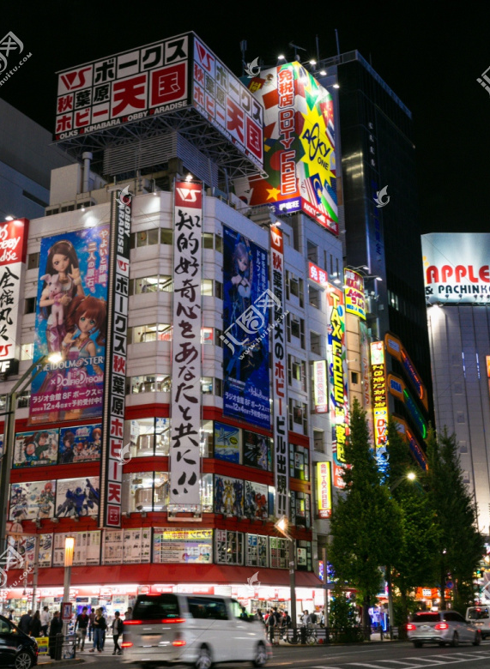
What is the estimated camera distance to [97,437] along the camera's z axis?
52644mm

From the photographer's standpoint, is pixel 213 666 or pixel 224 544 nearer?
pixel 213 666

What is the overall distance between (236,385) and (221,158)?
18708mm

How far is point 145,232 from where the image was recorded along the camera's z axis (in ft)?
187

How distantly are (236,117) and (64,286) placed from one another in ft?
60.8

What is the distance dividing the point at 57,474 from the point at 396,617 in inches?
887

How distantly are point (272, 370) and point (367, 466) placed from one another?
14.0m

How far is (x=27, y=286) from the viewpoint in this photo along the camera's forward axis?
195ft

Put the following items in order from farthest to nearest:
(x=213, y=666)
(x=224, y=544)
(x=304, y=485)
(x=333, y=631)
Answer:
(x=304, y=485) > (x=224, y=544) > (x=333, y=631) > (x=213, y=666)

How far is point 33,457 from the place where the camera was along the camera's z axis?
5490cm

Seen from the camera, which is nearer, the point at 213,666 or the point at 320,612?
the point at 213,666

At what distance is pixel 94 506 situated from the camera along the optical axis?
2022 inches

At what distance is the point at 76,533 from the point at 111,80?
105 ft

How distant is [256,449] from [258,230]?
16.3 metres

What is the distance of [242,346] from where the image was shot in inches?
2262

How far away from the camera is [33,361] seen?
2218 inches

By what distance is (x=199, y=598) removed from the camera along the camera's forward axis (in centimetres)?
2188

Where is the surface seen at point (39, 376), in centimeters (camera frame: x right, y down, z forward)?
(-1352, 274, 5636)

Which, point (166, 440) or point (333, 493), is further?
point (333, 493)

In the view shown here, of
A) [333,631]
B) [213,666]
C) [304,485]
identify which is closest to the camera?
[213,666]

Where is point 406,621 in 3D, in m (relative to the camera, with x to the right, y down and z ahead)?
(9.50, 16.91, 50.30)

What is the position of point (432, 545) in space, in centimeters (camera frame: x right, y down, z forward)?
(1140, 1283, 5195)

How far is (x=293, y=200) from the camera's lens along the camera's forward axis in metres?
72.2
